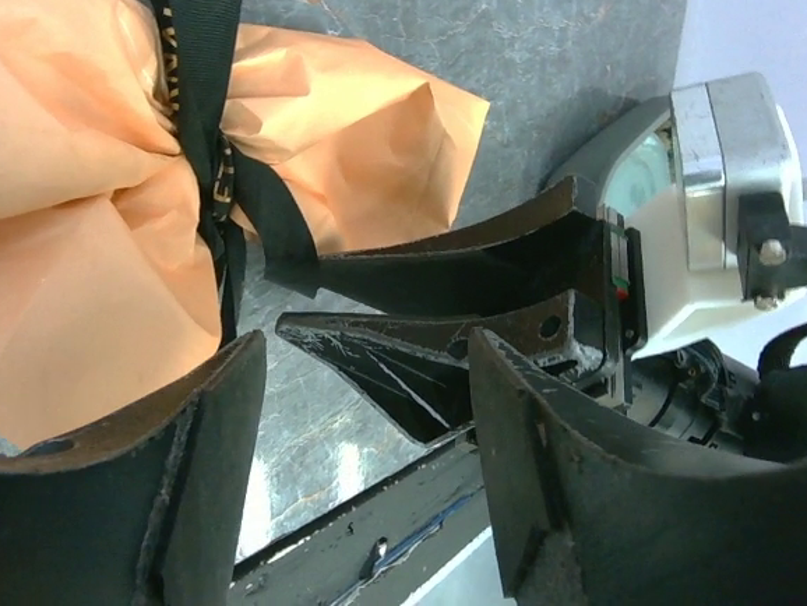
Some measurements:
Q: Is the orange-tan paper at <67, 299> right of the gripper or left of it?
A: left
